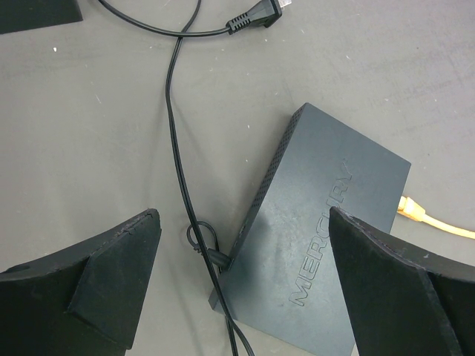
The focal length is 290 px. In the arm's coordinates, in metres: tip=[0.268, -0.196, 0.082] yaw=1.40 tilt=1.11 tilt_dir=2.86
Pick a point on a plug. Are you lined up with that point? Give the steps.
Plug: pixel (266, 11)
Where the gripper would land, going straight down: (223, 224)
Gap right in the picture ~ 0.025 m
Gap up in the picture ~ 0.162 m
Picture right, in the arm's axes = (cos(yaw), sin(yaw)) = (cos(1.40), sin(1.40)) = (0.170, 0.985)
Picture up, in the arm's axes = (-sin(yaw), cos(yaw)) = (-0.985, 0.170)
Move = gap right * picture right + gap up * picture up = 0.025 * (0.170, 0.985) + 0.162 * (-0.985, 0.170) = (-0.155, 0.052) m
Target = tip + move = (0.268, -0.196) + (-0.155, 0.052) = (0.113, -0.144) m
Length of the move = sqrt((-0.155)**2 + 0.052**2) = 0.163 m
Lined up (within 0.02 m)? 0.163 >= 0.02, so no
